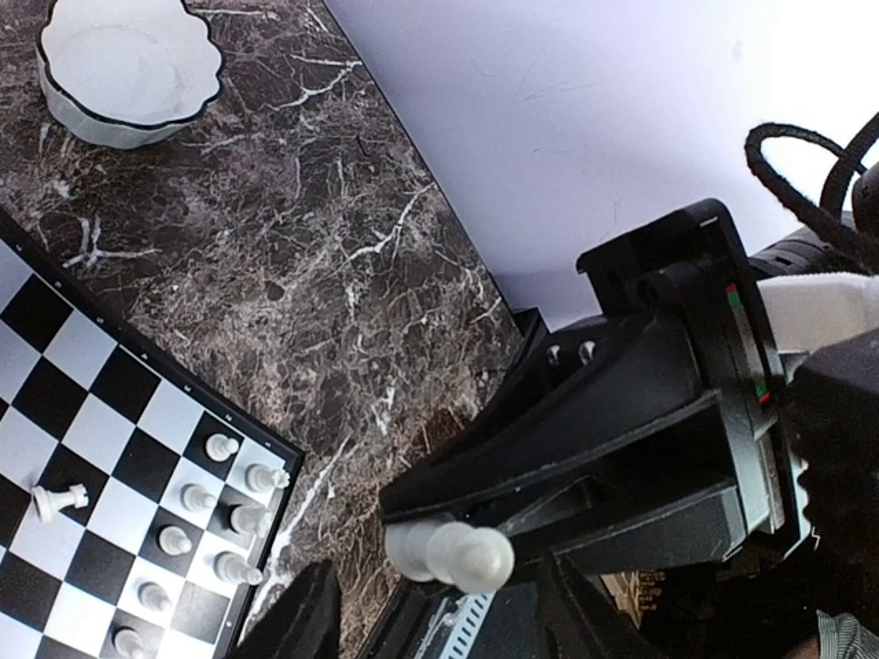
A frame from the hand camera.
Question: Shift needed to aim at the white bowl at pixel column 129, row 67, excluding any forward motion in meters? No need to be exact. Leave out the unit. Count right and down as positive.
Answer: -0.22, -0.16

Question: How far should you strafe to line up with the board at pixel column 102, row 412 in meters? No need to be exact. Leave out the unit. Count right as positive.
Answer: -0.17

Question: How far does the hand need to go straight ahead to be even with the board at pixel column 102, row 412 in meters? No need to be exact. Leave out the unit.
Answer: 0.11

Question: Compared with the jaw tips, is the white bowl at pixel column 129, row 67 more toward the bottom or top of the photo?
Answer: top

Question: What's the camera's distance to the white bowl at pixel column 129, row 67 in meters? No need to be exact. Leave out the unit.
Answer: 0.26

